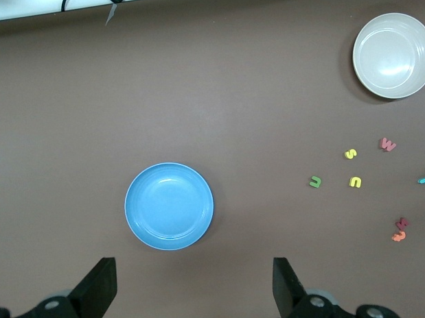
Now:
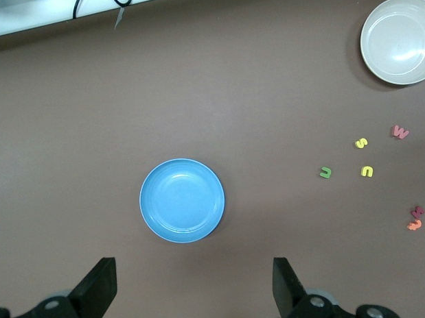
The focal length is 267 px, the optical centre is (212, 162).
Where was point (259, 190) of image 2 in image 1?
[249, 198]
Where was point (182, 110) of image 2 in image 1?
[173, 113]
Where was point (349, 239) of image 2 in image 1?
[336, 249]
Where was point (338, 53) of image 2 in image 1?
[330, 63]
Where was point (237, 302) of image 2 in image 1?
[223, 312]
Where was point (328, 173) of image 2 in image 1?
[318, 182]
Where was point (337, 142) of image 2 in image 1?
[327, 152]
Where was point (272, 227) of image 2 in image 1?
[261, 236]
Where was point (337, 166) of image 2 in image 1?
[327, 176]
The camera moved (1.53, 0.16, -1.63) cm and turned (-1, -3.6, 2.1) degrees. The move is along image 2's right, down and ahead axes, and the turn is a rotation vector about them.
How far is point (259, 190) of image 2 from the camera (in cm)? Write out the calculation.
In image 1: (249, 198)
Lens distortion: small
Without the rotation = (249, 198) rotated by (1, 3.6, -2.1) degrees = (267, 192)
Parallax in x = 267 - 259 = 8 px, too small to triangulate
Estimated depth ≈ 63.7 cm
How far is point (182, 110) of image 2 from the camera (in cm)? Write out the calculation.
In image 1: (173, 113)
Lens distortion: small
Without the rotation = (173, 113) rotated by (1, 3.6, -2.1) degrees = (188, 110)
Parallax in x = 188 - 182 = 6 px, too small to triangulate
Estimated depth ≈ 63.2 cm
